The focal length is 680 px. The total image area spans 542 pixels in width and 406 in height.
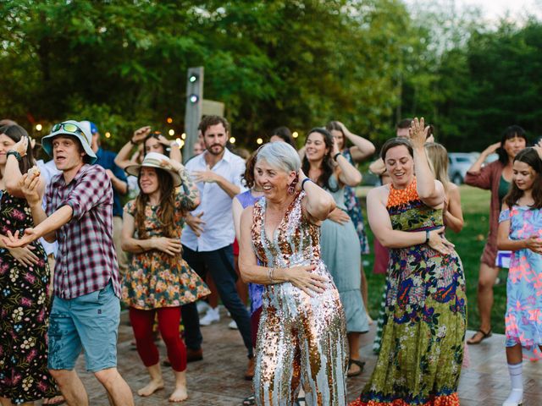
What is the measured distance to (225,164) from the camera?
6602 mm

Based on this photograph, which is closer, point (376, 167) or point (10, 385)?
point (10, 385)

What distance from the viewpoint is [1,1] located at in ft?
18.9

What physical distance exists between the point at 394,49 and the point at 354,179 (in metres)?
18.1

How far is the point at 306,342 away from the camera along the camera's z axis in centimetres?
369

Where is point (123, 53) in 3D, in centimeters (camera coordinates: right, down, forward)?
(-258, -261, 1184)

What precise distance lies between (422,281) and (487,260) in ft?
8.30

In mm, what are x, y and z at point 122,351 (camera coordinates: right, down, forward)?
(-1533, 1533, 7008)

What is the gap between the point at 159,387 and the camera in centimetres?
574

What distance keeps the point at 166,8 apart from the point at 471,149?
45254 mm

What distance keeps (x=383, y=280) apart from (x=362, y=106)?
1154 centimetres

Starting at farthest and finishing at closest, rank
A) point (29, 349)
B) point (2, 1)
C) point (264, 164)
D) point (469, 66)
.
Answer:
point (469, 66), point (2, 1), point (29, 349), point (264, 164)

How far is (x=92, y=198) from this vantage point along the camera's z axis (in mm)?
4125

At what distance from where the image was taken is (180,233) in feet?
18.9

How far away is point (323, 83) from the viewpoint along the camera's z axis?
19.2m

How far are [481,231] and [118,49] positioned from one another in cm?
1066

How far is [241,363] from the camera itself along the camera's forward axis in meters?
6.57

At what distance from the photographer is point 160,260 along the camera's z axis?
221 inches

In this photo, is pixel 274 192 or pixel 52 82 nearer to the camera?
pixel 274 192

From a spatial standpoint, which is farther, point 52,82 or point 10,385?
point 52,82

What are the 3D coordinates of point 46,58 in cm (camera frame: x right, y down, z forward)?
(-389, -250, 1176)

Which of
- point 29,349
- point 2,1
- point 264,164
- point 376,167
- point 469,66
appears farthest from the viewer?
point 469,66

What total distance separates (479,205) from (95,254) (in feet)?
77.2
